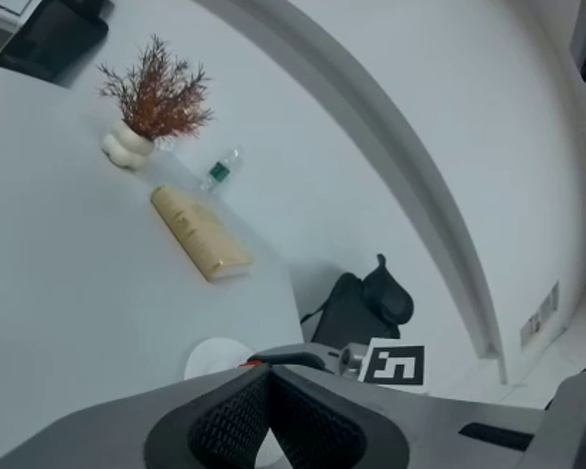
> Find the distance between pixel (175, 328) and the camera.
20.5 centimeters
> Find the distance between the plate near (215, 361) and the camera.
20.6 centimeters
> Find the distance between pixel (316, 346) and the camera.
24.7 centimeters
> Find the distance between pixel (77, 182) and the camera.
22.8 centimeters
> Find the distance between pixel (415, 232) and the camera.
100.1 centimeters
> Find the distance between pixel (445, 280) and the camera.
108.9 centimeters
